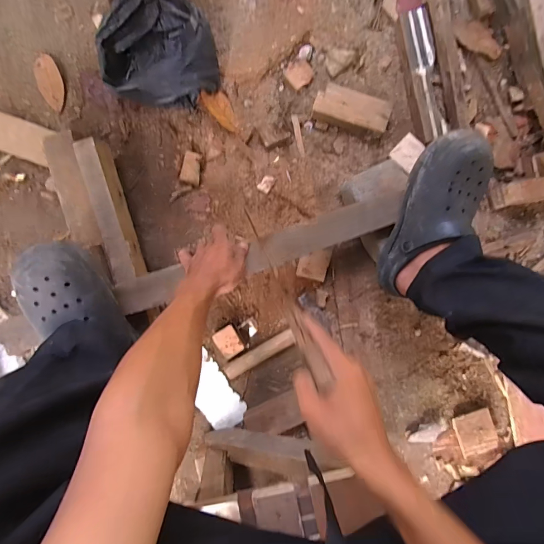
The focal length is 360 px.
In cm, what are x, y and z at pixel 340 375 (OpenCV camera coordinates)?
(6.6, 10.2, 35.1)

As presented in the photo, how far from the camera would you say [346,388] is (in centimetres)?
33.9

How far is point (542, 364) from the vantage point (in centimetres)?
42.4

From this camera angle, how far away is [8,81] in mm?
642

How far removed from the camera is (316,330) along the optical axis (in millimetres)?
391

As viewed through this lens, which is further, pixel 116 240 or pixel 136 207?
pixel 136 207

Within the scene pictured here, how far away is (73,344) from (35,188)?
1.186 feet

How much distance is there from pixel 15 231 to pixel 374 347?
0.719 meters

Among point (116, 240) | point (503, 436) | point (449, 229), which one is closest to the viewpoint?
point (449, 229)

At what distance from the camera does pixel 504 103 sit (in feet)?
2.448

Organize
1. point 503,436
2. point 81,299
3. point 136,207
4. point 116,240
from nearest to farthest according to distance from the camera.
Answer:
point 81,299 → point 116,240 → point 136,207 → point 503,436

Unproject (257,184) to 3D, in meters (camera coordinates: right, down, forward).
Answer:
(-0.030, -0.169, 0.710)

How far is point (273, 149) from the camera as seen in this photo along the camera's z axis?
2.349 feet

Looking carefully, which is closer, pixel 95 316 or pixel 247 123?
pixel 95 316

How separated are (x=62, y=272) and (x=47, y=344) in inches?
3.73

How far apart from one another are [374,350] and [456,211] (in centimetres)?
31.2

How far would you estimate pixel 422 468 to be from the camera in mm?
733

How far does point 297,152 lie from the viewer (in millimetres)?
726

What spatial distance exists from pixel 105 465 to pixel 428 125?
74.4cm

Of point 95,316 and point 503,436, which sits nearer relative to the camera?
point 95,316

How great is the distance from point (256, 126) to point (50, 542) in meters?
0.689

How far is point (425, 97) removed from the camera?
70.0 cm

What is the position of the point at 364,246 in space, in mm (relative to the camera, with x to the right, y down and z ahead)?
(180, -48, 719)
